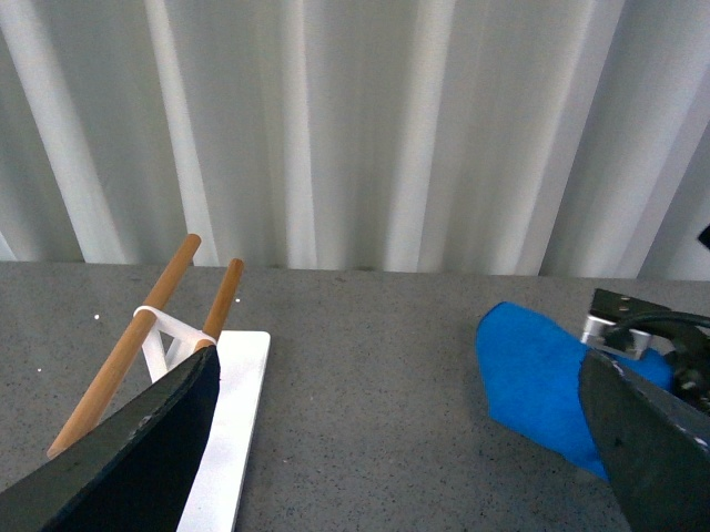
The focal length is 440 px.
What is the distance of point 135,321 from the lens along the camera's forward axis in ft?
1.07

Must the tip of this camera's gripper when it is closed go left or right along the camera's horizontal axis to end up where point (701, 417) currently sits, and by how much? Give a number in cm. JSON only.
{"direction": "right", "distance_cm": 5.2}

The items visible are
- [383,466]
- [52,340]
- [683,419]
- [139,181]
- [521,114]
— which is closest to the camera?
[683,419]

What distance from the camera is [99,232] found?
0.62 metres

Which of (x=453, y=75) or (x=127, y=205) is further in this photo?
(x=127, y=205)

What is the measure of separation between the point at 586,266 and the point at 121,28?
70.7 cm

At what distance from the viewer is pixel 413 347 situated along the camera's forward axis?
51.9 cm

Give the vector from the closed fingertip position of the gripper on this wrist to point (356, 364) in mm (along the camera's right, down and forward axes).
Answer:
(-6, 81, 390)

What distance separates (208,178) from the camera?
1.879ft

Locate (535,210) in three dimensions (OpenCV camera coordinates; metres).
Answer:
(0.247, -0.085, 0.602)

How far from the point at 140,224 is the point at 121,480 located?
0.65 metres

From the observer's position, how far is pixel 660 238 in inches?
26.51

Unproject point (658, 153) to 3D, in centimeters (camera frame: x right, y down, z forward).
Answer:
(38.6, -15.1, 55.6)

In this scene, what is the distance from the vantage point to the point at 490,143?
23.24 inches

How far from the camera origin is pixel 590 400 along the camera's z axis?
0.10 meters

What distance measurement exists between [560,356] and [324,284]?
14.32 inches

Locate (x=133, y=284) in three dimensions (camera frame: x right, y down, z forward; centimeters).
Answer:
(-30.6, 1.7, 61.1)

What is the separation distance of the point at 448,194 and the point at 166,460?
0.57 meters

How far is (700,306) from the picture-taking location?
619mm

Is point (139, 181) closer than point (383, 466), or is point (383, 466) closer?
point (383, 466)

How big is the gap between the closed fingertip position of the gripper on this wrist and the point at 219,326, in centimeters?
30.0

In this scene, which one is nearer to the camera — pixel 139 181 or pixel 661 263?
pixel 139 181

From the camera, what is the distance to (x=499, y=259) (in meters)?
0.67

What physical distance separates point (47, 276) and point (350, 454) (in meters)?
0.51

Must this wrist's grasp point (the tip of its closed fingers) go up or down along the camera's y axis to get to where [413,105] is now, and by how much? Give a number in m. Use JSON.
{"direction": "up", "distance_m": 0.224}

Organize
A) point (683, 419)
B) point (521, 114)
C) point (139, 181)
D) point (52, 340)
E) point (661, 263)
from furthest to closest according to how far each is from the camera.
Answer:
1. point (661, 263)
2. point (139, 181)
3. point (521, 114)
4. point (52, 340)
5. point (683, 419)

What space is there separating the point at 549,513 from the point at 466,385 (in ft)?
0.47
